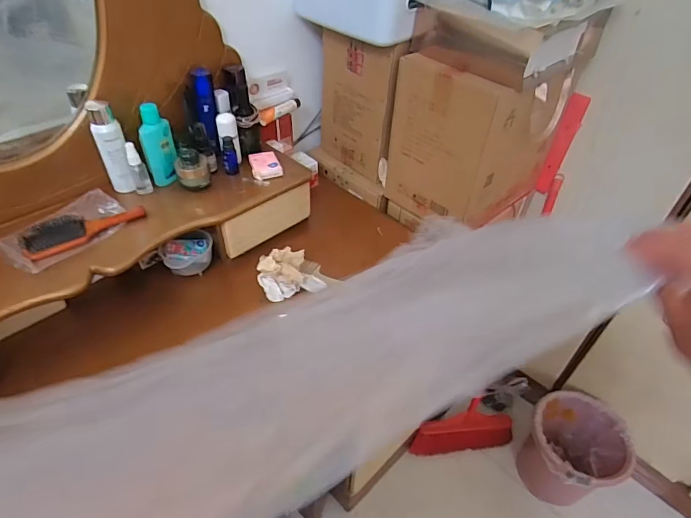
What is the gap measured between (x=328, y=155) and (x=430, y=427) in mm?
920

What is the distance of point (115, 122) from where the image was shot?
74.1cm

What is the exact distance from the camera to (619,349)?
1.340 m

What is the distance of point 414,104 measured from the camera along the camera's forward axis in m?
0.843

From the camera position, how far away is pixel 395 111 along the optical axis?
886mm

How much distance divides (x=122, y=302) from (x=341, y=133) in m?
0.631

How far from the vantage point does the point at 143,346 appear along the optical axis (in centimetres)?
82.9

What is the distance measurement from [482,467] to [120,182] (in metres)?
1.343

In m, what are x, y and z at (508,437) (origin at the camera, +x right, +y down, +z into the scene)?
(0.558, 0.609, 1.464)

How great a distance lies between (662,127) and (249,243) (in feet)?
2.920

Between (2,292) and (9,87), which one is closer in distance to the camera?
(2,292)

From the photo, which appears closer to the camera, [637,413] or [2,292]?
[2,292]

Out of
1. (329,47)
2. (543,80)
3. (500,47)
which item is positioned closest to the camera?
(500,47)

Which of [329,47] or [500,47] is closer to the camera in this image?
[500,47]

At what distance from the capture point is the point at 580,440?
1370 millimetres

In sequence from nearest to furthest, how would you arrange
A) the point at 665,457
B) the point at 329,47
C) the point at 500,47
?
the point at 500,47
the point at 329,47
the point at 665,457

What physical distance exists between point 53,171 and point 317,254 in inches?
21.41

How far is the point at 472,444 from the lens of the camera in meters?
1.430

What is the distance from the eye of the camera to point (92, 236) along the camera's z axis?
71.5 centimetres

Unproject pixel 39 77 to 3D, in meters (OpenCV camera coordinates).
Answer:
(-1.059, -0.627, 1.480)

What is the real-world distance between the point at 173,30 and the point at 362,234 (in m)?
0.571

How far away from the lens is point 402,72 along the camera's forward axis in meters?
0.834

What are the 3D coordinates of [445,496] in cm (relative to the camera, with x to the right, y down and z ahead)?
(31.4, 74.4, 134.1)
